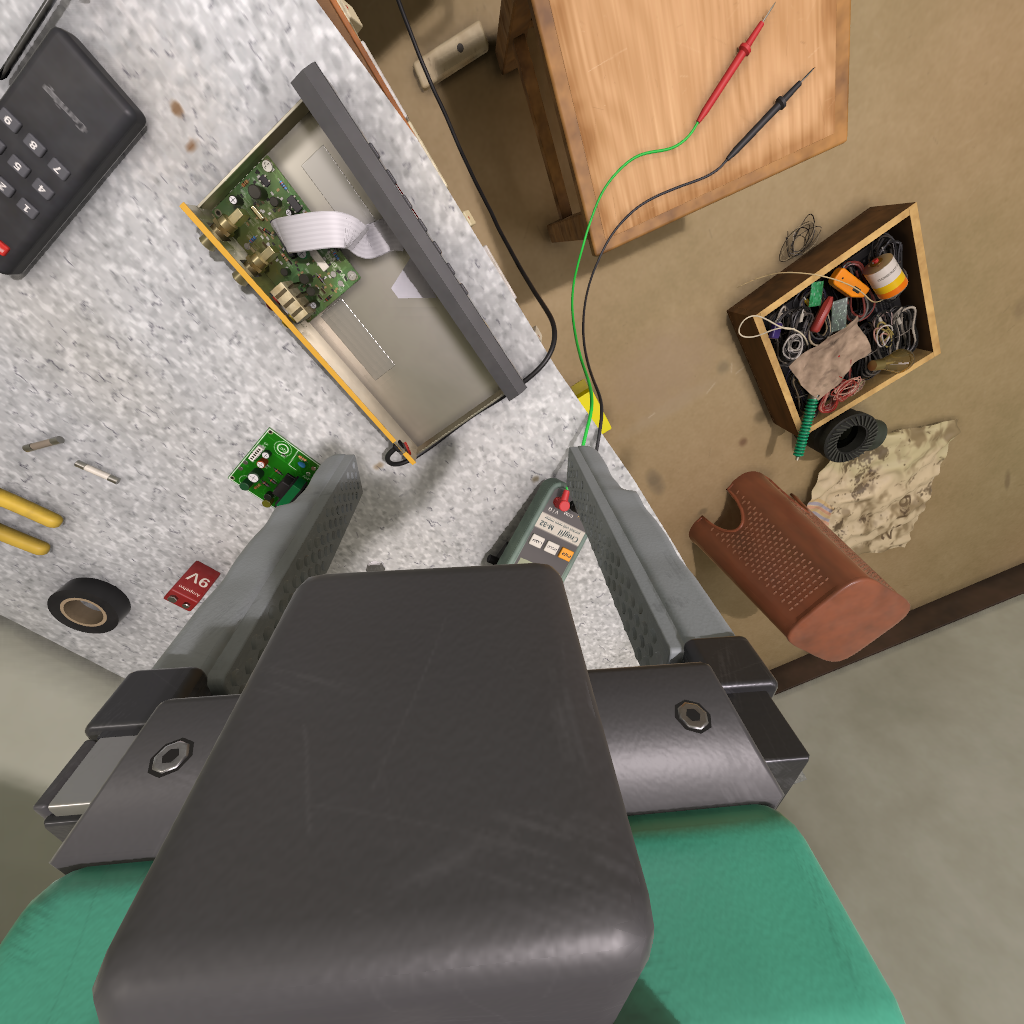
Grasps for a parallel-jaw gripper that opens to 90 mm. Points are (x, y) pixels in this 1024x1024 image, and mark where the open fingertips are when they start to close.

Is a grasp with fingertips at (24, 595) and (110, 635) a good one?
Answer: No

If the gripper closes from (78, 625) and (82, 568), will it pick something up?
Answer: Yes

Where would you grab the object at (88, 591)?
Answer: [[51, 579], [134, 622]]

